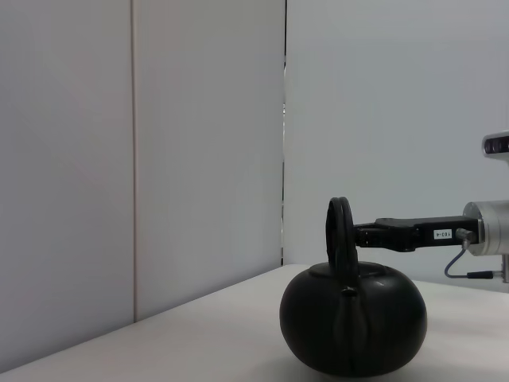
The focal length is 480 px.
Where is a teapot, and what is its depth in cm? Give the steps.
Location: (352, 314)
Opposite edges: (288, 345), (387, 267)
Apparent size = sqrt((387 - 288)**2 + (345 - 267)**2) = 126 px
True size ~ 11.6 cm
Distance from the camera = focal length * true size / apparent size = 480 * 11.6 / 126 = 44.2 cm
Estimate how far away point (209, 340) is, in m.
0.562
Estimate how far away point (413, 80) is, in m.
0.822
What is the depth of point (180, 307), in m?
0.689
